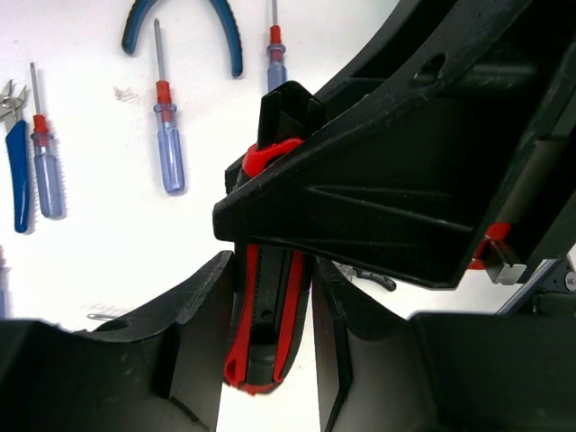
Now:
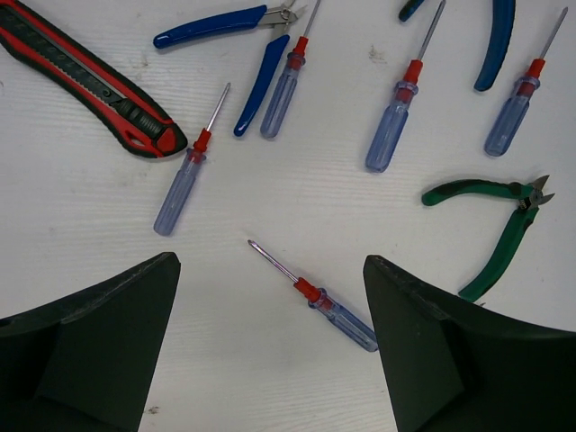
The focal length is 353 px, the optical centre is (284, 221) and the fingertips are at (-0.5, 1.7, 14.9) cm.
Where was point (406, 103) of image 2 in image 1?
[172, 122]
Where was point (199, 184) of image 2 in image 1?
[11, 294]
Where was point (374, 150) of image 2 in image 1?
[166, 174]
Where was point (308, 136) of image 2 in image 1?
[96, 195]
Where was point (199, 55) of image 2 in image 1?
out of view
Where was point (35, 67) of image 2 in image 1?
out of view
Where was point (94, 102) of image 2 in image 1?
out of view
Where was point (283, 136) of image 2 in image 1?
[71, 208]
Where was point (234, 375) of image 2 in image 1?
out of view
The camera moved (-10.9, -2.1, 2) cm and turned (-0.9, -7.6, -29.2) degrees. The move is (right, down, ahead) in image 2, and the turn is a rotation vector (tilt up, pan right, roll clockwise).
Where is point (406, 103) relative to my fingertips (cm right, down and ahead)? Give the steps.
Match in image 1: (172, 122)
Lens distortion: small
Without the rotation = (172, 122) rotated by (0.9, 7.6, 29.2) degrees = (281, 89)
Disparity in x = 281 - 406 = -125 px
Pixels from centre = 281 - 284 = -3 px
Depth = (focal length * move right - pixels from centre * move ahead) / disparity = (353 * (-10.9) - (-3) * 2) / (-125) = (-3847.7 - (-6)) / (-125) = -3841.7 / (-125) = 30.7 cm
Right of the camera = (x - centre x) * depth / focal length = (406 - 284) * 30.7 / 353 = 10.6 cm
Down from the camera = (y - centre y) * depth / focal length = (103 - 221) * 30.7 / 353 = -10.3 cm
From the fingertips = (right, down, depth) - fingertips = (10.6, -10.3, 30.7) - (-0.5, 1.7, 14.9) = (11.1, -12.0, 15.8) cm
Between the fingers? no
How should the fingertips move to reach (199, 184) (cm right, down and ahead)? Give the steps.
Match in image 1: (11, 294)
Lens distortion: small
Without the rotation = (11, 294) rotated by (0.9, 7.6, 29.2) degrees = (78, 164)
Disparity in x = 78 - 199 = -121 px
Pixels from centre = 78 - 284 = -206 px
Depth = (focal length * move right - pixels from centre * move ahead) / disparity = (353 * (-10.9) - (-206) * 2) / (-121) = (-3847.7 - (-412)) / (-121) = -3435.7 / (-121) = 28.4 cm
Right of the camera = (x - centre x) * depth / focal length = (199 - 284) * 28.4 / 353 = -6.8 cm
Down from the camera = (y - centre y) * depth / focal length = (184 - 221) * 28.4 / 353 = -3.0 cm
From the fingertips = (right, down, depth) - fingertips = (-6.8, -3.0, 28.4) - (-0.5, 1.7, 14.9) = (-6.3, -4.7, 13.5) cm
Between the fingers? no
